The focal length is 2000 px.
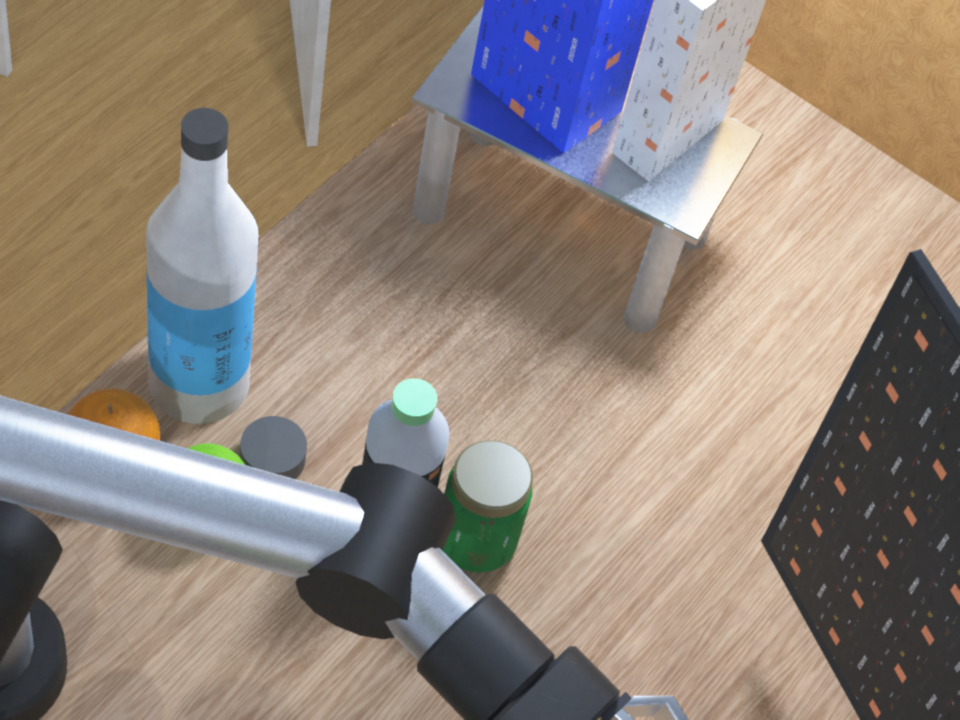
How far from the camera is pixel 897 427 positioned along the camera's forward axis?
46.92 inches

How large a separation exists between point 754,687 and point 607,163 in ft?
1.322

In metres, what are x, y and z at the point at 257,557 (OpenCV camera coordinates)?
(-0.137, 0.122, 1.234)

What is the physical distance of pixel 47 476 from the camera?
46.14 inches

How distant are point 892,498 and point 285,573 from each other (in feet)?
1.240

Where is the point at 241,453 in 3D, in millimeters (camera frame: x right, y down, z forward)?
(-175, 69, 1469)

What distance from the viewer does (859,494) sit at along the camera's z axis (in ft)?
4.127

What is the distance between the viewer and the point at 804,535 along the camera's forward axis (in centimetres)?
134.5

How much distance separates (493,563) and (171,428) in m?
0.263

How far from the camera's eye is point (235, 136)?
108.35 inches

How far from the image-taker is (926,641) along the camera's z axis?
1231 mm

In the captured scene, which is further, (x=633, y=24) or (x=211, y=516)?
(x=633, y=24)

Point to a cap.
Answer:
(274, 446)

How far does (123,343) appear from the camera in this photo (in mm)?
2544

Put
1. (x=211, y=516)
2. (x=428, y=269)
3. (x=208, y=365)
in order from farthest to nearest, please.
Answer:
1. (x=428, y=269)
2. (x=208, y=365)
3. (x=211, y=516)

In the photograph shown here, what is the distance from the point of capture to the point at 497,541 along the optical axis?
1.418m

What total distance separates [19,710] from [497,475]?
0.358 metres

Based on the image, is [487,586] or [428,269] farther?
[428,269]
